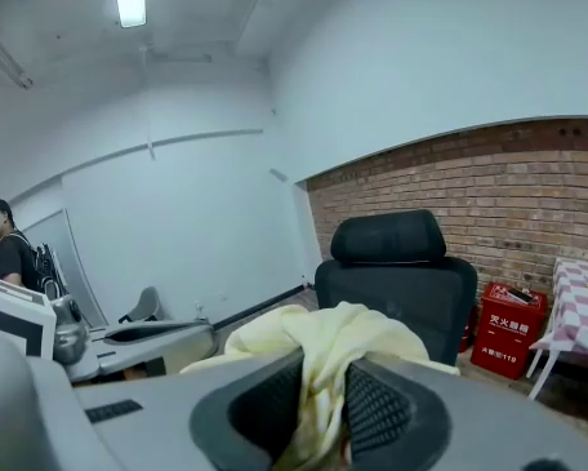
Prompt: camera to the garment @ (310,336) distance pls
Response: I'd say 9.8 centimetres.

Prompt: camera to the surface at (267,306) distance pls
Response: I'd say 230.5 centimetres.

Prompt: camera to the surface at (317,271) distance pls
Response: I'd say 68.6 centimetres.

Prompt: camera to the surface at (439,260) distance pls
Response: I'd say 43.5 centimetres.

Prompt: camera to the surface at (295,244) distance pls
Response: I'd say 241.8 centimetres.

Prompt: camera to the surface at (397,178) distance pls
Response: I'd say 122.6 centimetres.

